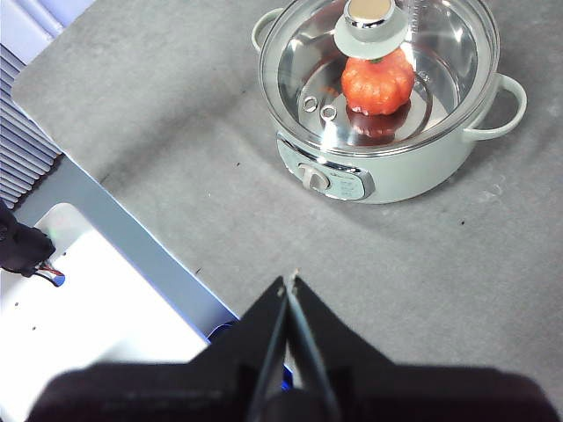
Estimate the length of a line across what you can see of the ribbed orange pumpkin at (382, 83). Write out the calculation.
Real span ≈ 8.2 cm
Opposite edges: (342, 91), (414, 77)
Apparent span = √((414 - 342)² + (91 - 77)²) = 73 px
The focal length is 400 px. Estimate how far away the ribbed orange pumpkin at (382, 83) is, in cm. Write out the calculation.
Depth = focal length · real span / apparent span = 400 · 8.2 / 73 = 44.9 cm
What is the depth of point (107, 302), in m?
0.515
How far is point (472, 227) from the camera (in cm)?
45.8
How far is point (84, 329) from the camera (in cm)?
50.7
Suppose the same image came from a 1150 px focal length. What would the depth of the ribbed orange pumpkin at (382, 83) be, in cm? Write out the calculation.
Depth = focal length · real span / apparent span = 1150 · 8.2 / 73 = 129.2 cm
